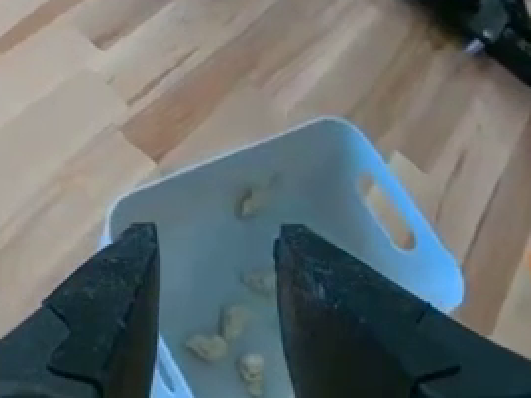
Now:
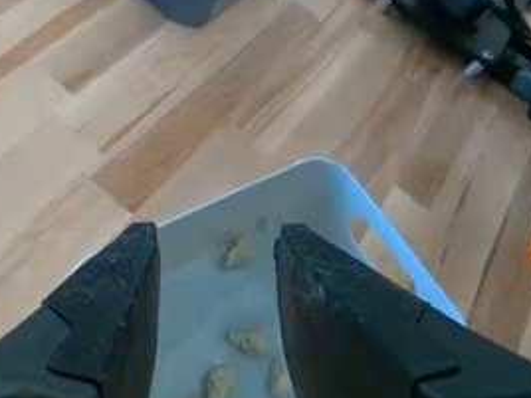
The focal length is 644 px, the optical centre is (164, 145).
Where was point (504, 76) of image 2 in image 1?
[502, 54]
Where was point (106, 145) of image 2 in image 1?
[133, 98]
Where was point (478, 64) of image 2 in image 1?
[479, 42]
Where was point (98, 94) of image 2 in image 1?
[124, 50]
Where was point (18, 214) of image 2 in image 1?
[52, 158]
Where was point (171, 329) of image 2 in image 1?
[191, 269]
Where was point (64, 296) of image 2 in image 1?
on the gripper
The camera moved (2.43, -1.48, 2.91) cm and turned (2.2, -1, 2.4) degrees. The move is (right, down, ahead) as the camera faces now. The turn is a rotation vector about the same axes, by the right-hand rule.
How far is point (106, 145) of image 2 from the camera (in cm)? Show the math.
Match in image 1: (133, 98)
Lens distortion: small
Corrected for the turn = (133, 98) rotated by (-2.2, 1, -2.4) degrees = (143, 124)
Disparity in x = 143 - 106 = 37 px
Pixels from centre = 143 - 164 = -21 px
Depth = (focal length × move right - pixels from centre × move ahead) / disparity = (644 × 2.43 - (-21) × 2.91) / 37 = (1564.92 - (-61.11)) / 37 = 1626.03 / 37 = 43.9 cm
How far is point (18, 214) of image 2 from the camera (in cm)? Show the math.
Match in image 1: (52, 158)
Lens distortion: small
Corrected for the turn = (52, 158) rotated by (-2.2, 1, -2.4) degrees = (65, 187)
Disparity in x = 65 - 18 = 47 px
Pixels from centre = 65 - 164 = -99 px
Depth = (focal length × move right - pixels from centre × move ahead) / disparity = (644 × 2.43 - (-99) × 2.91) / 47 = (1564.92 - (-288.09)) / 47 = 1853.01 / 47 = 39.4 cm
